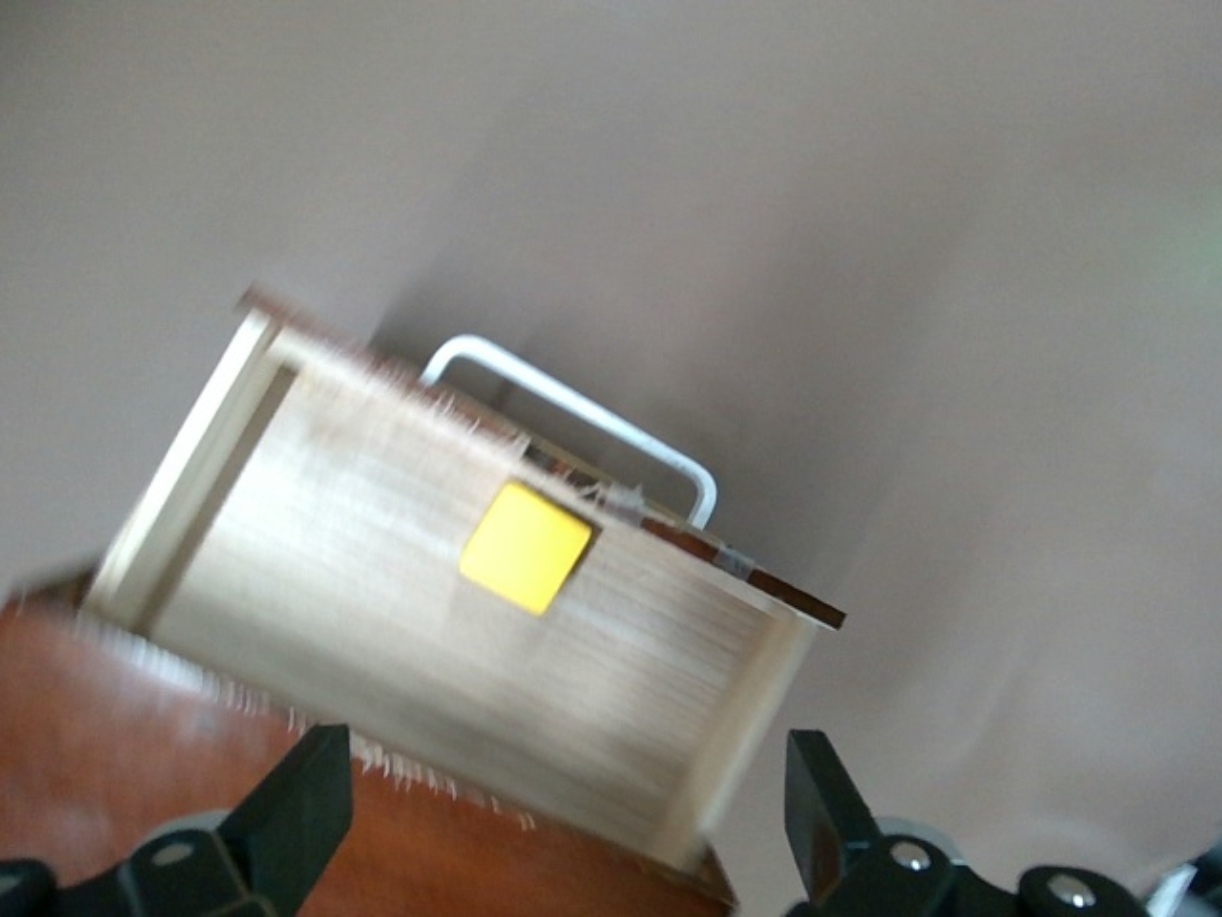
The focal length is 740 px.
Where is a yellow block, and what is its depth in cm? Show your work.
Location: (527, 543)
Opposite edges: (498, 593), (552, 503)
Span in the image = sqrt((552 - 498)^2 + (593 - 503)^2) = 105 px
Real span ≈ 5.6 cm
Depth = focal length * real span / span in the image = 740 * 5.6 / 105 = 39.5 cm
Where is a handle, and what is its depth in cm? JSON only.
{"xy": [472, 348], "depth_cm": 51.7}
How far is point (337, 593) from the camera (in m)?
0.397
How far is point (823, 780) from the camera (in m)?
0.125
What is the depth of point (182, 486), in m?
0.343
